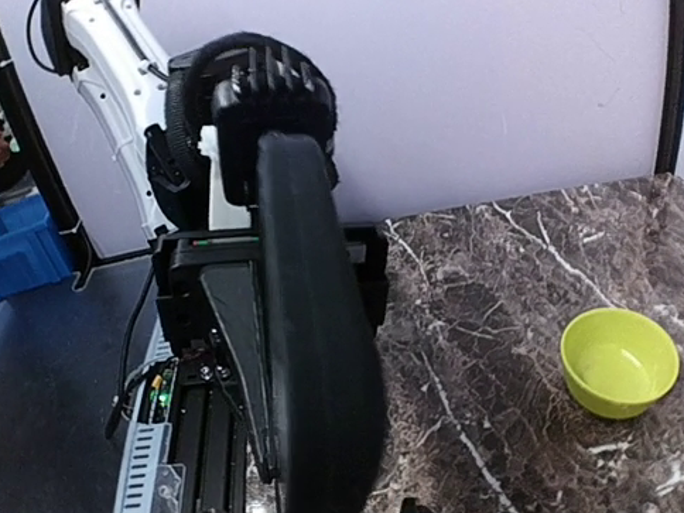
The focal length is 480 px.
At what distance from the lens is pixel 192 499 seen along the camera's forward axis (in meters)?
0.374

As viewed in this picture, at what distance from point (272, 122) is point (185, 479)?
36.8 cm

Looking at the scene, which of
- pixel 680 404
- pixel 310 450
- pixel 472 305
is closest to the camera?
pixel 310 450

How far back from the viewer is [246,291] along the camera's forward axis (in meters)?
0.174

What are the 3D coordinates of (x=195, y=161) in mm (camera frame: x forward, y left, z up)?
(281, 88, 58)

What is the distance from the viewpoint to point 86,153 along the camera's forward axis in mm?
635

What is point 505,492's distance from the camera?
13.52 inches

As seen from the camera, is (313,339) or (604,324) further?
(604,324)

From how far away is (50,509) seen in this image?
0.367 meters

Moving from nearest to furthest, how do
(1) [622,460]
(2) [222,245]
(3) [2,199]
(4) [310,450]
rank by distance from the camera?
(4) [310,450] → (2) [222,245] → (1) [622,460] → (3) [2,199]

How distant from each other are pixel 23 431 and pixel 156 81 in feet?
1.399

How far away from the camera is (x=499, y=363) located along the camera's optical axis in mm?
454

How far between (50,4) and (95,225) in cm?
43.6

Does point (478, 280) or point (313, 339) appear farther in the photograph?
point (478, 280)

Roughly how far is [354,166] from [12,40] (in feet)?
1.746

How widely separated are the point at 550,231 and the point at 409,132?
9.54 inches

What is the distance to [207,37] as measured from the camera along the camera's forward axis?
0.572 metres

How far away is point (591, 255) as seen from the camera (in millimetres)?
562

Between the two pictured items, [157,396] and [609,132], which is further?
[609,132]

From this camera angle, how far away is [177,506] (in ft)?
1.200

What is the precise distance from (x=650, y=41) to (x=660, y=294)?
1.432ft

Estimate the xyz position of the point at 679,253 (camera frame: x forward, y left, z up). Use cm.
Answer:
(53.5, -44.5, 1.0)

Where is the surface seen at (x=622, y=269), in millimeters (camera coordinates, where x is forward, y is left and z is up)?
(532, -347, -11)
